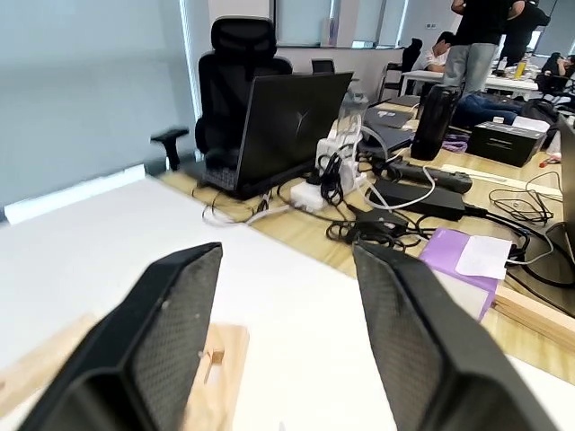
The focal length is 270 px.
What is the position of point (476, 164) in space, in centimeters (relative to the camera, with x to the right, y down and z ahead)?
(60.8, -21.1, 87.7)

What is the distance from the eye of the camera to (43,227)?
507mm

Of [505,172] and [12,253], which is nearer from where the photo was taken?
[12,253]

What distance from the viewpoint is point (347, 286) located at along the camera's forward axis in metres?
0.408

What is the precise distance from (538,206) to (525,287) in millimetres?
353

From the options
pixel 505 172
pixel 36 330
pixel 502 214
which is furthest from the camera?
pixel 505 172

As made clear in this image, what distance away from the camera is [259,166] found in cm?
62.6

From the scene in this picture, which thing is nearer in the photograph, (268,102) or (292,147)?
(268,102)

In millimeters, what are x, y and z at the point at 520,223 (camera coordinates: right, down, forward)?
(505, -16, 590)

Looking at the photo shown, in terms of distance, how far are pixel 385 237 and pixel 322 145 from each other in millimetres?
299

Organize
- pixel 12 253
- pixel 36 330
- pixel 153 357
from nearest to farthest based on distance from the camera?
pixel 153 357
pixel 36 330
pixel 12 253

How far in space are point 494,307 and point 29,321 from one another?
62.6 cm

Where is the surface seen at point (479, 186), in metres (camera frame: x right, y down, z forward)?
(0.522, -0.120, 0.743)

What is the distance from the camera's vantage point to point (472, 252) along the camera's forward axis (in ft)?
1.277

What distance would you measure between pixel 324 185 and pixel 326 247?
0.170 metres

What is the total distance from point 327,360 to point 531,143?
97.7cm

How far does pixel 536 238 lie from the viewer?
542 millimetres

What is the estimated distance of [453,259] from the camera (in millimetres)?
383

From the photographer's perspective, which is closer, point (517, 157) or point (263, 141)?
point (263, 141)

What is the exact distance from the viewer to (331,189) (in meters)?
0.606

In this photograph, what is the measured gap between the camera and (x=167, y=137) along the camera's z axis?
1.288m

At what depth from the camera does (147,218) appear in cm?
54.2

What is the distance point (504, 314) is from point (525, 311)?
0.082 feet
